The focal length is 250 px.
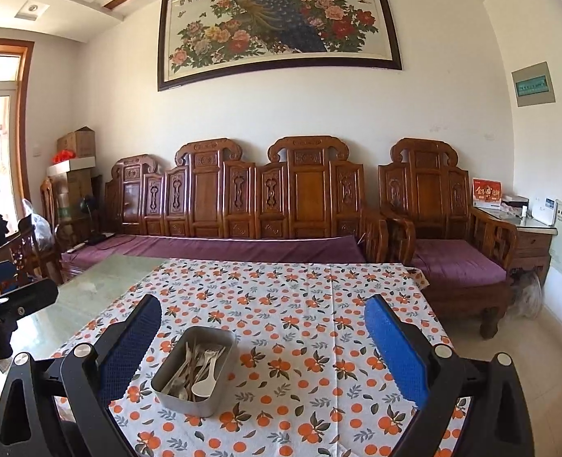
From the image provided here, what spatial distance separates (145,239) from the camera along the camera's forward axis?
5.455 feet

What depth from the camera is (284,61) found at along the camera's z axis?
1432 mm

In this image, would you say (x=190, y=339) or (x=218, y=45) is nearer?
(x=190, y=339)

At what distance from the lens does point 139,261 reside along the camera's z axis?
100.9cm

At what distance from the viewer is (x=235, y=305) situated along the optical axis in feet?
2.326

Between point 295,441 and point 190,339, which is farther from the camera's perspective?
point 190,339

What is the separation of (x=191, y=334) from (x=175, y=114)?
170.0 cm

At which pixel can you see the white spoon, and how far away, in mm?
(205, 386), 396 mm

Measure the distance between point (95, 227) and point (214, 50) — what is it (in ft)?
5.628

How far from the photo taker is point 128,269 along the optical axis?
92.7 centimetres

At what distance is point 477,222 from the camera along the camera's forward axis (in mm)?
1271

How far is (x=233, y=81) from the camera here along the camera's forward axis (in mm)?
1534

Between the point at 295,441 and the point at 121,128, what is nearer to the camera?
the point at 295,441

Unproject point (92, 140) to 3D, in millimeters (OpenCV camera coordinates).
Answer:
(-1756, -844, 1775)

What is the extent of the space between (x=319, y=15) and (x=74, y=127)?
2513 mm

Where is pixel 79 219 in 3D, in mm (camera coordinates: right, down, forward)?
(-1616, -71, 1545)

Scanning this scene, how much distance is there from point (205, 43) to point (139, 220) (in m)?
1.488

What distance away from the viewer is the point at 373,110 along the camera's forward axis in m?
1.457
